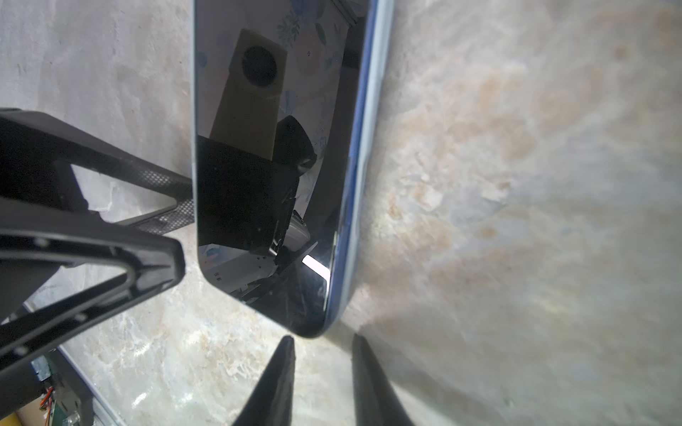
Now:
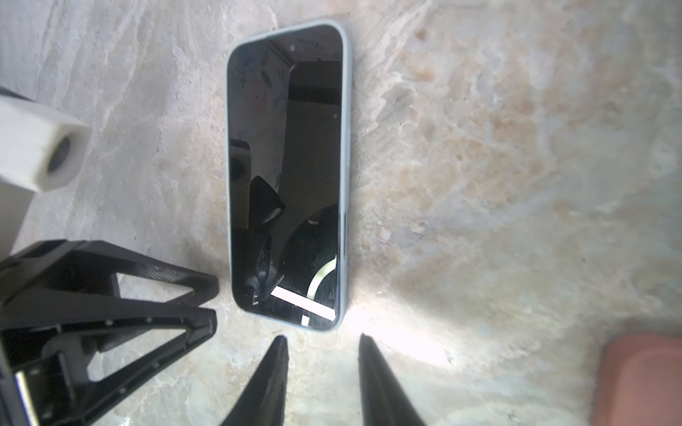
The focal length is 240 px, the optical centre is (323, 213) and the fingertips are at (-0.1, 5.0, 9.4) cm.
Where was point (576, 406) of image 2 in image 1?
out of view
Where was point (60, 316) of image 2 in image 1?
out of view
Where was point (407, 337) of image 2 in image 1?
[443, 355]
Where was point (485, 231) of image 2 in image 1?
[638, 210]
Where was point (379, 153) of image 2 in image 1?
[443, 49]
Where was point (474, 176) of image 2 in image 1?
[645, 97]
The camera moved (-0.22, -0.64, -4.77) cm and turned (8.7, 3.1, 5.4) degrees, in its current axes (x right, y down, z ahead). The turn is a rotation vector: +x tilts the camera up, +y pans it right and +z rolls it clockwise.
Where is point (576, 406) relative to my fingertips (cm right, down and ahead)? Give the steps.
Same point in image 1: out of view, so can't triangulate
Estimated depth: about 10.1 cm
Right of the camera: about 10.8 cm
Down from the camera: about 7.6 cm
Offset = (right, down, depth) - fingertips = (10.8, 7.6, 10.1) - (-0.1, 5.0, 9.4) = (10.9, 2.6, 0.7) cm
Between the fingers? no
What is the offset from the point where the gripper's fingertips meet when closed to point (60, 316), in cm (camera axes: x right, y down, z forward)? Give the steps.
Same point in image 1: out of view, so can't triangulate
Estimated depth: about 9.6 cm
Right of the camera: about -10.5 cm
Down from the camera: about 3.9 cm
Offset = (right, down, depth) - fingertips = (-10.5, 3.9, 9.6) - (-0.1, 5.0, 9.4) = (-10.4, -1.1, 0.2) cm
Between the fingers? no
